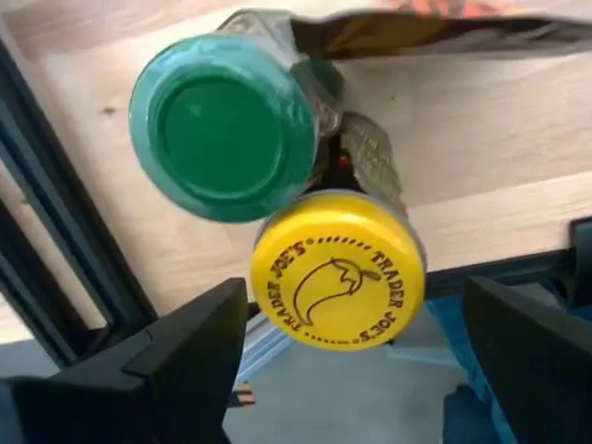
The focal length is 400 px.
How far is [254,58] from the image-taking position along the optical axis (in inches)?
3.44

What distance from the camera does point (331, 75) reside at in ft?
0.589

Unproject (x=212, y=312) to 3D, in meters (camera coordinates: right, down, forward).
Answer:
(-0.017, 0.019, 0.083)

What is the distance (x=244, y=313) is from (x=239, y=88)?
0.058 m

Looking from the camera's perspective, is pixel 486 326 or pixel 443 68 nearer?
pixel 486 326

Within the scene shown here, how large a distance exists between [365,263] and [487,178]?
0.135 metres

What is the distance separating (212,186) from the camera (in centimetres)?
10.1

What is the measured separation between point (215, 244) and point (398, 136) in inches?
4.76

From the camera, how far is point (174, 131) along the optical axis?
3.81 inches

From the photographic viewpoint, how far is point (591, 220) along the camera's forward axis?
0.670 feet

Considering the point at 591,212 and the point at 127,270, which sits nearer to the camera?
the point at 591,212

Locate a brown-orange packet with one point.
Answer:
(458, 25)

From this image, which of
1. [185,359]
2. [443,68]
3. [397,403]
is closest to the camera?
[185,359]

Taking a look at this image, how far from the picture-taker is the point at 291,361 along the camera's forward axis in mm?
1340

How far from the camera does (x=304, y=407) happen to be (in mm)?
1437

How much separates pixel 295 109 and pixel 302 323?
0.059m

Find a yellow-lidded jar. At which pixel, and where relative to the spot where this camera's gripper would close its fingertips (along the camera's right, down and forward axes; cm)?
(337,271), offset (-0.4, -0.8, -0.7)

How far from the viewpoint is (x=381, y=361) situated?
4.217 ft

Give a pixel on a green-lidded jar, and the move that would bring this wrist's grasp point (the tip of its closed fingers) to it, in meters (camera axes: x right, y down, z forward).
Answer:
(225, 127), offset (-0.031, -0.042, -0.015)

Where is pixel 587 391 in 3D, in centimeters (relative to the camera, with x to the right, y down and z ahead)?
(4.6, 2.7, 6.0)
